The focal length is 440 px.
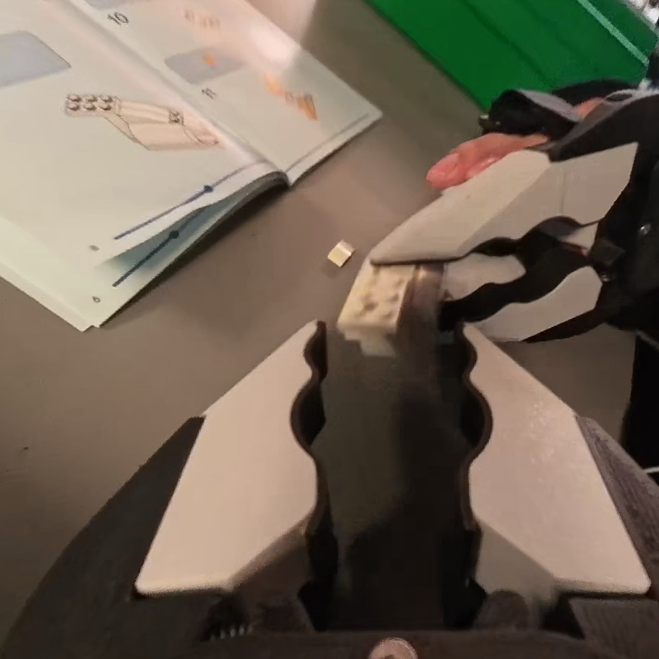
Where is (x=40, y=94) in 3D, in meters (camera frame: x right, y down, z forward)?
(-0.092, -0.076, 0.170)

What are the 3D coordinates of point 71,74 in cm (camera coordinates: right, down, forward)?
(-8.8, -8.8, 18.1)

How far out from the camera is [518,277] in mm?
183

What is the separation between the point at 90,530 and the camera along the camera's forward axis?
74mm

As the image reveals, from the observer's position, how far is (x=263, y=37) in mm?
305

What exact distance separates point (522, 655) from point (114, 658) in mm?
50

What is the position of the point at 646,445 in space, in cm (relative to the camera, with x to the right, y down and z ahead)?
(17.6, 6.4, 20.9)

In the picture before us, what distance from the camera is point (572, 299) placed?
172mm

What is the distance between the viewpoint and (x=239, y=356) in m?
0.172

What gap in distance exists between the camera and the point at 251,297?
0.189m

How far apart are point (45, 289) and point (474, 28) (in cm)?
38.0

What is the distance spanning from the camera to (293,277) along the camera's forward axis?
20.4cm

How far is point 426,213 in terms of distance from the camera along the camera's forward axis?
13.9 cm

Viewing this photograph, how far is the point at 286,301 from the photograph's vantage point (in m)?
0.195
